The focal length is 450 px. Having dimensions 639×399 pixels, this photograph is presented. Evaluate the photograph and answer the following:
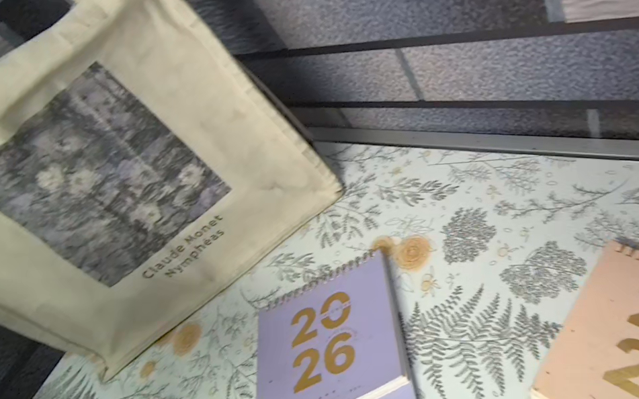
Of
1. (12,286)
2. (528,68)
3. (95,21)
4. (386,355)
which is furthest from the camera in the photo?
(12,286)

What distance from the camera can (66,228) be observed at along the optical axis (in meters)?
0.543

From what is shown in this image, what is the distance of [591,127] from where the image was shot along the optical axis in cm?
43.5

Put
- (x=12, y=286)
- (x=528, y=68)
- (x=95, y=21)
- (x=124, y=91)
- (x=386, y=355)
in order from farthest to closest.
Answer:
(x=12, y=286)
(x=124, y=91)
(x=95, y=21)
(x=528, y=68)
(x=386, y=355)

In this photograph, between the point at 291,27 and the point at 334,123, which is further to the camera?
the point at 334,123

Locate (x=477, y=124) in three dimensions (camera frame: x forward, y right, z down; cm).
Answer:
(52.0, 19.3, -8.5)

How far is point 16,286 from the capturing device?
566 millimetres

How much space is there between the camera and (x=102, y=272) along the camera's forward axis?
1.877 feet

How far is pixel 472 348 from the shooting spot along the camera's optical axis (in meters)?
0.366

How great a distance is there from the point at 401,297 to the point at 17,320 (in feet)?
1.365

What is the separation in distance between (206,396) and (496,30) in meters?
0.464

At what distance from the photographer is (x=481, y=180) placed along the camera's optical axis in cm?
46.0

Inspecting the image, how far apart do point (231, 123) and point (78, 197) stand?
16.0 cm

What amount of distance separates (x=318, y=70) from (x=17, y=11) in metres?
0.386

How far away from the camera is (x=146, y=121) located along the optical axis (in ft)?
1.709

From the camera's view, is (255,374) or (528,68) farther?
(255,374)

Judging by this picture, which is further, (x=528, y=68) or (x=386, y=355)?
(x=528, y=68)

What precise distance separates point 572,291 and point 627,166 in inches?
5.14

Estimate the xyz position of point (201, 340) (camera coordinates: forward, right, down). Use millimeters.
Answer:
(576, -126, 154)

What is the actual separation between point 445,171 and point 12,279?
0.461m

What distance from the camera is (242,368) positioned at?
1.679 ft

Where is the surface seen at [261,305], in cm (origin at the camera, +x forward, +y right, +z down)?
(55.0, -5.8, 11.4)

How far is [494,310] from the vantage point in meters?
0.370
